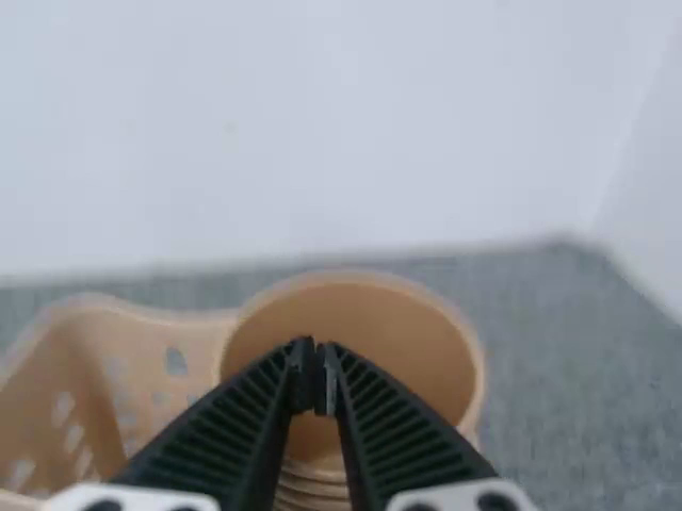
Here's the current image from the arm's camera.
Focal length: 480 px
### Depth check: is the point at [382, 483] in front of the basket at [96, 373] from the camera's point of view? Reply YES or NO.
YES

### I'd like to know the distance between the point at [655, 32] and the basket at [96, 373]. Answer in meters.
0.586 meters

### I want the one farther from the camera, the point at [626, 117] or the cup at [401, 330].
the point at [626, 117]

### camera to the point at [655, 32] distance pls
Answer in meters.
0.496 meters

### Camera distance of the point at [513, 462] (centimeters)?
31.5 centimeters

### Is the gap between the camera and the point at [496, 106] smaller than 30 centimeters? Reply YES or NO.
NO

